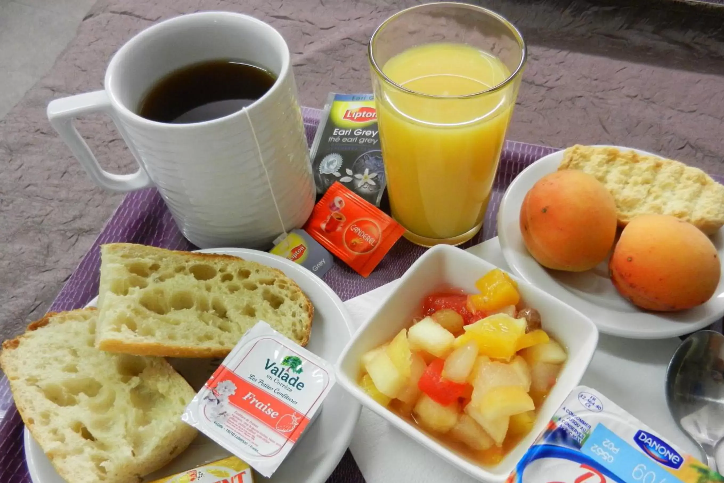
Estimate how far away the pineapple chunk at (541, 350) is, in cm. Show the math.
Edges: (521, 354), (567, 354)
Physical size ≈ 2.0 cm
Size in pixels = 567 - 521 = 46 px
Focal length ≈ 580 px
Distance from the camera = focal length * physical size / size in pixels = 580 * 2.0 / 46 = 25.2 cm
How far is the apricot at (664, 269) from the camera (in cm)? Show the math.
Edges: (609, 264), (720, 264)
Physical size ≈ 5.1 cm
Size in pixels = 720 - 609 = 111 px
Distance from the camera = focal length * physical size / size in pixels = 580 * 5.1 / 111 = 26.6 cm
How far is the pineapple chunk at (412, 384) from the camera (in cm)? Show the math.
Edges: (421, 356), (405, 403)
Physical size ≈ 2.0 cm
Size in pixels = sqrt((421 - 405)^2 + (403 - 356)^2) = 50 px
Distance from the camera = focal length * physical size / size in pixels = 580 * 2.0 / 50 = 23.2 cm
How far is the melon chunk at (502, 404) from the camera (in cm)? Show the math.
Edges: (478, 408), (529, 394)
Physical size ≈ 2.0 cm
Size in pixels = sqrt((529 - 478)^2 + (408 - 394)^2) = 53 px
Distance from the camera = focal length * physical size / size in pixels = 580 * 2.0 / 53 = 21.9 cm
